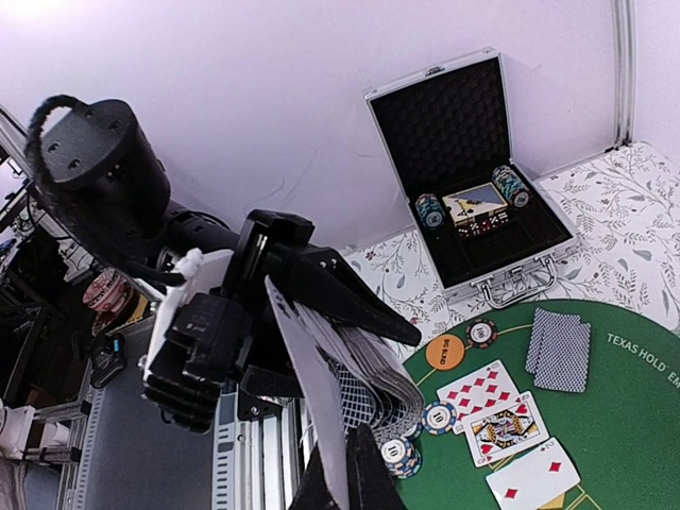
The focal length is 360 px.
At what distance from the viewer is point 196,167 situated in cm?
55.2

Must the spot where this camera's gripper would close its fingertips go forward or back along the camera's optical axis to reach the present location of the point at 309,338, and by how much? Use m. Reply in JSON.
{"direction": "forward", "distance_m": 0.043}

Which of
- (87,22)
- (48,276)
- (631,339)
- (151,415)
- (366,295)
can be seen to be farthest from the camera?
(48,276)

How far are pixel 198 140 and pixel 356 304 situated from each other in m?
0.47

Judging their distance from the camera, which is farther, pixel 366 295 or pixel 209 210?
pixel 209 210

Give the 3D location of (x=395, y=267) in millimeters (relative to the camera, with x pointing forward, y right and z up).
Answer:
(559, 83, -21)

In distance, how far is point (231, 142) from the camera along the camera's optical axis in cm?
53.3

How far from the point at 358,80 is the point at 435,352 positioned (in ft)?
1.28

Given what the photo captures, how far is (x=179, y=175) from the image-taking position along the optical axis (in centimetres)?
55.9

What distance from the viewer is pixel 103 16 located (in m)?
0.37

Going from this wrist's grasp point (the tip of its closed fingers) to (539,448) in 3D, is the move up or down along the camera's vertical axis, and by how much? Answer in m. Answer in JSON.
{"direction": "down", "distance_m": 0.151}

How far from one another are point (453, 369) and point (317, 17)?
1.597ft

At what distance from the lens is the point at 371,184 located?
60.9cm

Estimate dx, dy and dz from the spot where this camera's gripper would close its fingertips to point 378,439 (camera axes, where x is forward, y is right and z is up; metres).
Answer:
(0.047, 0.014, -0.027)

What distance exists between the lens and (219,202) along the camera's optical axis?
1.979 ft

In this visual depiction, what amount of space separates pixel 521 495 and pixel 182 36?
69.2 centimetres

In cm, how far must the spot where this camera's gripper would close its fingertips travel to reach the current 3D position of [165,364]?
5.8

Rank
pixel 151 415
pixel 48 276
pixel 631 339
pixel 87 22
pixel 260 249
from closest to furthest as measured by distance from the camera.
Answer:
pixel 260 249
pixel 631 339
pixel 87 22
pixel 151 415
pixel 48 276

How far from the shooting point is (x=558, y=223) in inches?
17.71

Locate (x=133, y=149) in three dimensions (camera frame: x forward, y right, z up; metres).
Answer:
(0.146, -0.098, 0.049)

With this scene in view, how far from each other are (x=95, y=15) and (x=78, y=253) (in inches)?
36.30

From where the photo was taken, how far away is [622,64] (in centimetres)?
44.9

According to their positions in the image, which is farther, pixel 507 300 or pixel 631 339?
pixel 507 300

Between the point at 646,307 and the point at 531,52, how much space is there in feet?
1.36

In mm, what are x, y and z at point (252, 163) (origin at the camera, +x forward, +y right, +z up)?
(560, -144, 146)

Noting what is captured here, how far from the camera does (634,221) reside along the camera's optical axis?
16.49 inches
